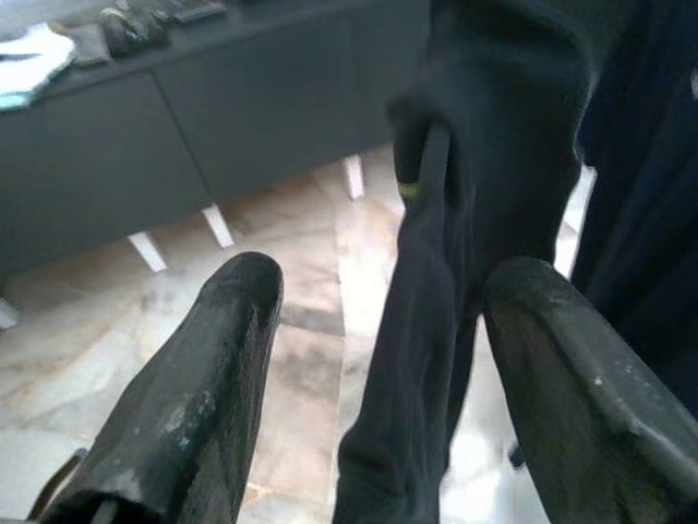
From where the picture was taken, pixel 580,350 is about 7 centimeters away.
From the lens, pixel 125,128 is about 81 centimeters away.
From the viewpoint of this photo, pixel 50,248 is 90 centimeters away.
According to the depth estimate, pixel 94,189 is 86 centimeters from the camera.
